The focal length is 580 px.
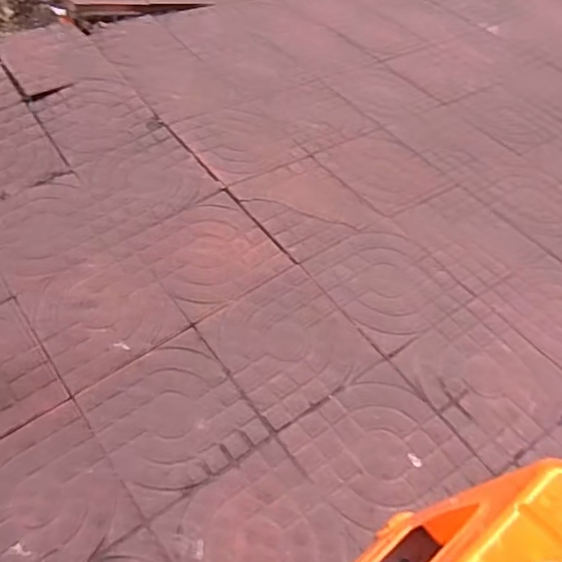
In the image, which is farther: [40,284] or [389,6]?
[389,6]

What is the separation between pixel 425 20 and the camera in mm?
1869

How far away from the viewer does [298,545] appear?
859mm

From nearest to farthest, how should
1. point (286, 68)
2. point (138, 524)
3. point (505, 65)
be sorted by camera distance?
1. point (138, 524)
2. point (286, 68)
3. point (505, 65)

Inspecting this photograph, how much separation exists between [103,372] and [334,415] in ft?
1.287

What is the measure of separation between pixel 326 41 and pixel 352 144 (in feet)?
1.577

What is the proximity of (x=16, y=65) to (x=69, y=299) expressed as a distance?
66.4 cm

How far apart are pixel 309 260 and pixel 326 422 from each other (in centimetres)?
32.6

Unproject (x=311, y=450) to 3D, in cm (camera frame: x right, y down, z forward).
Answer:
(4.3, 26.9, 94.2)

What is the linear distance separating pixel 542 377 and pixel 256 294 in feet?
1.680

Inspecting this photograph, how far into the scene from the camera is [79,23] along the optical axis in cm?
147.1

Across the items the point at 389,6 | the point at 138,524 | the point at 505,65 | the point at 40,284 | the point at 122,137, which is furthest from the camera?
the point at 389,6

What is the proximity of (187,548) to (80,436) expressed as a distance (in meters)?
0.236

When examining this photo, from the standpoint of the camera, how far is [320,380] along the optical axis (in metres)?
1.007

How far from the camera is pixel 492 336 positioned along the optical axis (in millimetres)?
1111

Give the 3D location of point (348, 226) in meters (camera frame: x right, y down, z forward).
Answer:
(0.131, -0.112, 1.218)

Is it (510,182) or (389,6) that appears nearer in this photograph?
(510,182)

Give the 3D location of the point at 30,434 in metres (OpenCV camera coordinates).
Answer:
(-0.397, 0.243, 0.876)

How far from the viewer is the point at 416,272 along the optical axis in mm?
1174

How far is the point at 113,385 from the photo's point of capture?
0.947 m

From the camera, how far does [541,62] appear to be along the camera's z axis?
1.760 meters

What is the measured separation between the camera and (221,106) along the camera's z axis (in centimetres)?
140.6

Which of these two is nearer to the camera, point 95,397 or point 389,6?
point 95,397
